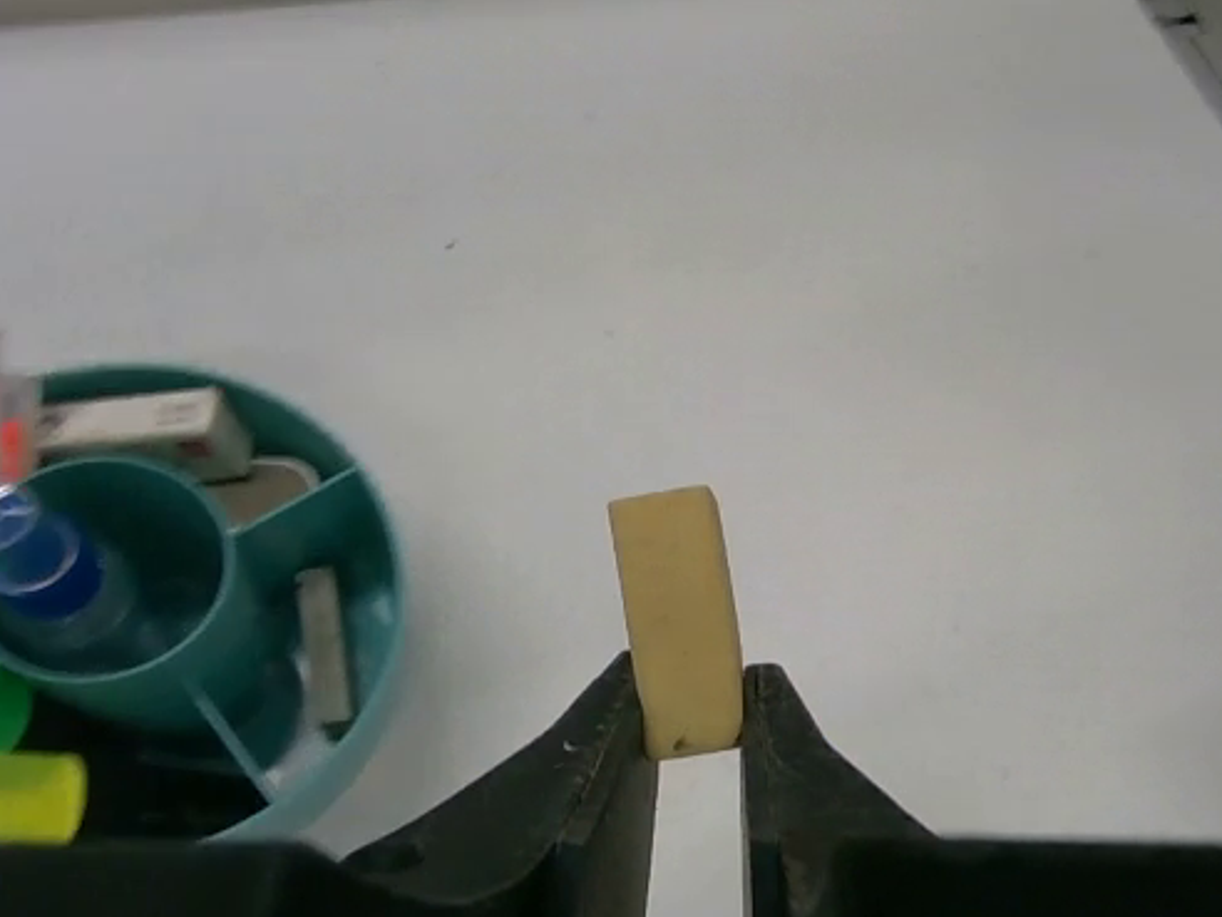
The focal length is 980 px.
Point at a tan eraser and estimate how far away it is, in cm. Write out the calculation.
Location: (674, 612)
Edges: (661, 493), (702, 754)
Size in pixels = √((702 - 661)² + (754 - 493)²) = 264 px
True size ≈ 3.4 cm
Depth = focal length × true size / size in pixels = 980 × 3.4 / 264 = 12.6 cm
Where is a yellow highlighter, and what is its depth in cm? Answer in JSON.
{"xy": [11, 798], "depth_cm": 22.9}
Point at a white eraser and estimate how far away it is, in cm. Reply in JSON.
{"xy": [135, 418], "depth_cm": 28.9}
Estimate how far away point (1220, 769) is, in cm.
46.6
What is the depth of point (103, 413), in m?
0.289
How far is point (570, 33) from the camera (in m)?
0.515
